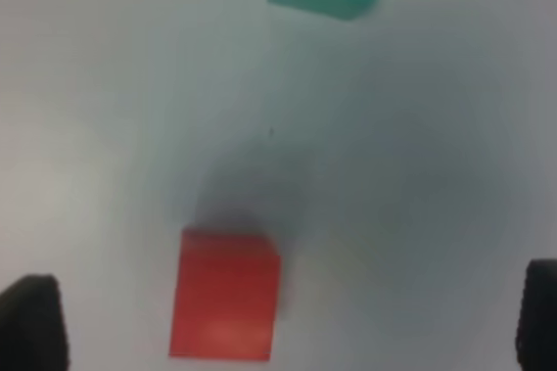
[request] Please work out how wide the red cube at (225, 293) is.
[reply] 4.0 cm
